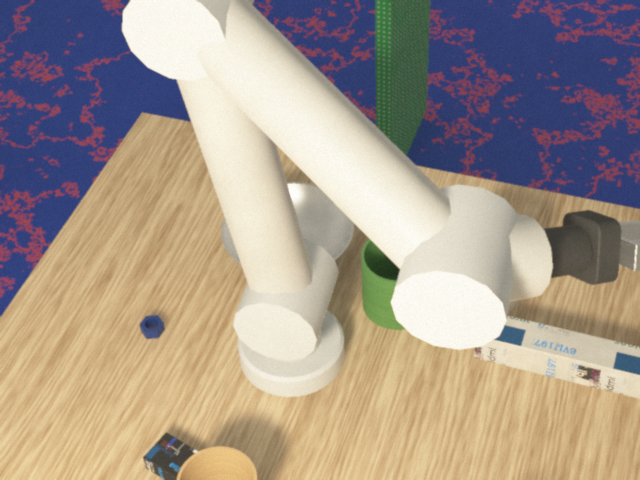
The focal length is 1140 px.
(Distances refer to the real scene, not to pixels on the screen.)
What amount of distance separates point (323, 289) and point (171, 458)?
246 mm

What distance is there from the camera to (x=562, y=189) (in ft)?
9.448

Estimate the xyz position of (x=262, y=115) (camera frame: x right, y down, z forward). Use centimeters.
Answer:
(-4.9, -10.6, 97.2)

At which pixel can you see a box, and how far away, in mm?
(167, 457), 1230 mm

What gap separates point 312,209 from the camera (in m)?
1.502

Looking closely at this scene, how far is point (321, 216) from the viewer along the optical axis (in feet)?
4.902

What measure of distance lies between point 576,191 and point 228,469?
187.8cm

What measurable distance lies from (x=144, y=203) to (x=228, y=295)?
21.1 centimetres

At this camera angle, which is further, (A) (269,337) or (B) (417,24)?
(B) (417,24)

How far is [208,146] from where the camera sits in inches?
42.86

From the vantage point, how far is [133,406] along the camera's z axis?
4.290 feet

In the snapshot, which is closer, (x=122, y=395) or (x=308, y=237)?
(x=122, y=395)

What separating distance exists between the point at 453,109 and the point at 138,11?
221.6cm

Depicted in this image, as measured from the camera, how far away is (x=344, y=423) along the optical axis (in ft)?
4.198

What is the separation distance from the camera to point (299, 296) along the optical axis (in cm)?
122.3

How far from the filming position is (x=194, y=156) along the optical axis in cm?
160.8

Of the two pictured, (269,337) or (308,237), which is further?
(308,237)

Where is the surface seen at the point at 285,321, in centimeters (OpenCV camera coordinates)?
(-3.7, 8.8, 122.2)
